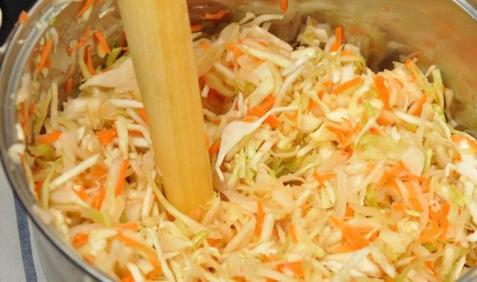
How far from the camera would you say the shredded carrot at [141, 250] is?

Approx. 517 mm.

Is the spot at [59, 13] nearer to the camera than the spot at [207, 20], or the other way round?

The spot at [59, 13].

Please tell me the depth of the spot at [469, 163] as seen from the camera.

Approx. 573 mm.

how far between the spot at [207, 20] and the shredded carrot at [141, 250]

Approx. 183 mm.

